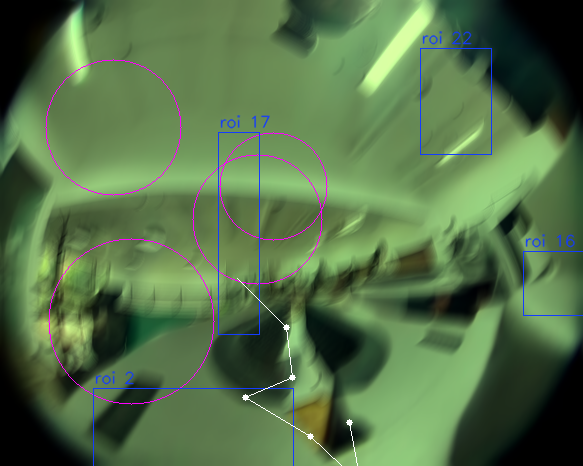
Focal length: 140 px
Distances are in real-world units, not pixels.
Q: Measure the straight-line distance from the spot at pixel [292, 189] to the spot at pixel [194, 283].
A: about 6.34 metres
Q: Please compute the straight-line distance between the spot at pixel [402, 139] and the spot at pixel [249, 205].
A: about 4.53 metres
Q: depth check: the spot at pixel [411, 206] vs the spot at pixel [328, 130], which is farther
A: the spot at pixel [411, 206]
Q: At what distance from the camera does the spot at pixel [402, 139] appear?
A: about 2.30 metres
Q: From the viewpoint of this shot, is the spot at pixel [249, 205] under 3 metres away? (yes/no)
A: no
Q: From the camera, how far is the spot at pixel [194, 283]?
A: about 5.19 metres
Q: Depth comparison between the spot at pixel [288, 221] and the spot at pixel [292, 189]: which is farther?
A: the spot at pixel [288, 221]
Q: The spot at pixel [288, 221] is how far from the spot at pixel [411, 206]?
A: about 4.16 metres
